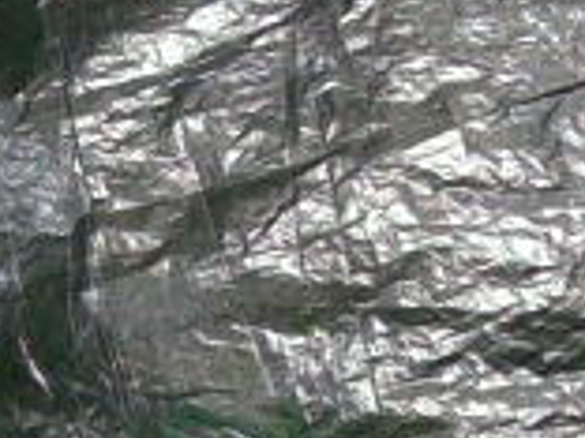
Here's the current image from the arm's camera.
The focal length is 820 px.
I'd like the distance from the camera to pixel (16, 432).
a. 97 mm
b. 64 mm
a
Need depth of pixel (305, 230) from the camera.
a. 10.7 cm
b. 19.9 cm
a
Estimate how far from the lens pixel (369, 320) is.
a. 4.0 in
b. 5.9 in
a
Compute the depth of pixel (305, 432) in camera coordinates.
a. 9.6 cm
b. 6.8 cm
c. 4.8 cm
a
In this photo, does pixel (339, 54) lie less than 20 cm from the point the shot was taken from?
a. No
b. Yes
b
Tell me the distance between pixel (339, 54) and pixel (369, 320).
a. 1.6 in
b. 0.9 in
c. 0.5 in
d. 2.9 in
a
